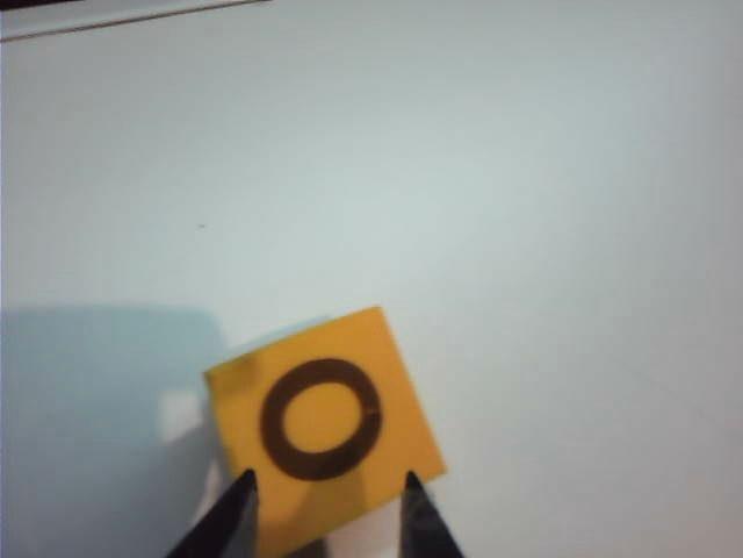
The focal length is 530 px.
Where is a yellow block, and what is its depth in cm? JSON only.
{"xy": [318, 412], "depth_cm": 13.4}
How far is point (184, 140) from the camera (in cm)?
20.4
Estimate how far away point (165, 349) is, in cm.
17.8
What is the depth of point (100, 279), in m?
0.181
